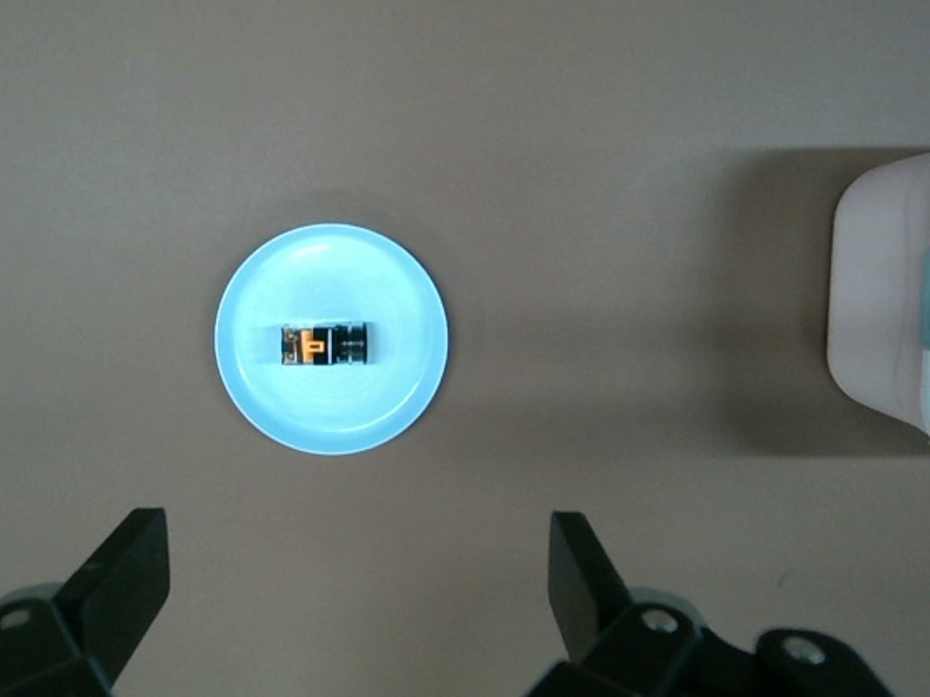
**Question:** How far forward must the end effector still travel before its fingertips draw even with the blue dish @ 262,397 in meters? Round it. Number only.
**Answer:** 0.37

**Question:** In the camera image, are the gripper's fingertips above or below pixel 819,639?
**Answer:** above

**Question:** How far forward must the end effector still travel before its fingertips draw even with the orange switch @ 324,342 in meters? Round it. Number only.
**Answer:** 0.34

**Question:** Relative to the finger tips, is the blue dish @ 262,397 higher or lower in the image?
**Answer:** higher

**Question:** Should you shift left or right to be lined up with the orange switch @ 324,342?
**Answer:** left

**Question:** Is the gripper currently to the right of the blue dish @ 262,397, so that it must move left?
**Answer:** yep

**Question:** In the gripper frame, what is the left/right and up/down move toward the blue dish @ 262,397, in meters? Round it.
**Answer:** left 0.10, then down 0.05

